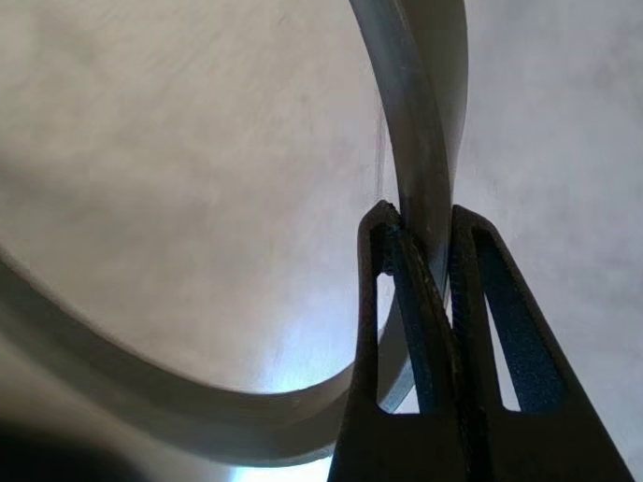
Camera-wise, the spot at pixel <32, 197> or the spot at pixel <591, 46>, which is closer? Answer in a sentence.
In this photo, of the spot at pixel <32, 197> and the spot at pixel <591, 46>, the one closer to the camera is the spot at pixel <591, 46>.
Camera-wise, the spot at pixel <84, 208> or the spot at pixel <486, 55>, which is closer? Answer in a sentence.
In this photo, of the spot at pixel <84, 208> and the spot at pixel <486, 55>, the one closer to the camera is the spot at pixel <486, 55>.
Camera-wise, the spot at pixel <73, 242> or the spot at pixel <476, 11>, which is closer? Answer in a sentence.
In this photo, of the spot at pixel <73, 242> and the spot at pixel <476, 11>, the one closer to the camera is the spot at pixel <476, 11>.
